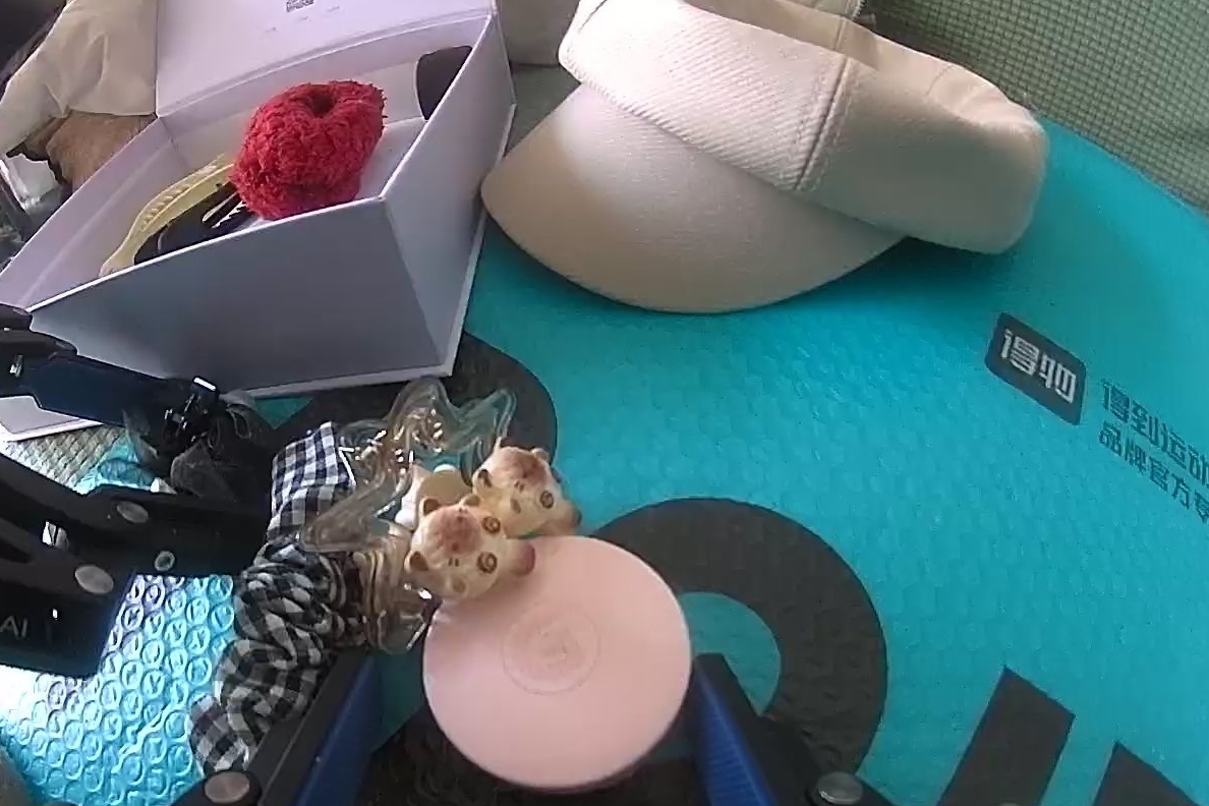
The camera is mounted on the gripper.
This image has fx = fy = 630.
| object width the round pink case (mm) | 48 |
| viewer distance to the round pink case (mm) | 107 |
